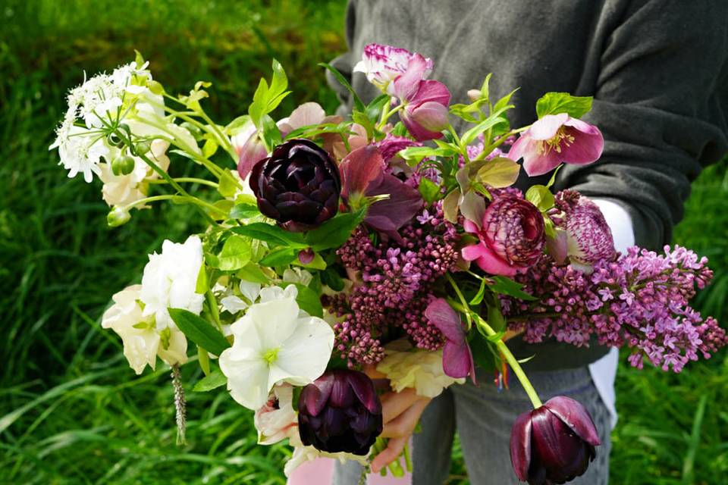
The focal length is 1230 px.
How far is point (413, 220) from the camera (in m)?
0.909
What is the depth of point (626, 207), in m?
1.079
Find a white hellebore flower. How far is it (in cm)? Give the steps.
Position in the image: (274, 347)
Endpoints: (230, 394), (306, 314)
Size in the image = sqrt((306 - 230)^2 + (394 - 314)^2) = 110 px
True size ≈ 7.5 cm
Depth = focal length * true size / size in the image = 1230 * 7.5 / 110 = 83.9 cm
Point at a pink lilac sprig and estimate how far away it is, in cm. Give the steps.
Position in the image: (393, 287)
Endpoints: (349, 363), (440, 207)
Size in the image = sqrt((440 - 349)^2 + (363 - 207)^2) = 181 px
True size ≈ 13.0 cm
Depth = focal length * true size / size in the image = 1230 * 13.0 / 181 = 88.3 cm
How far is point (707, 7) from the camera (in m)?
1.055
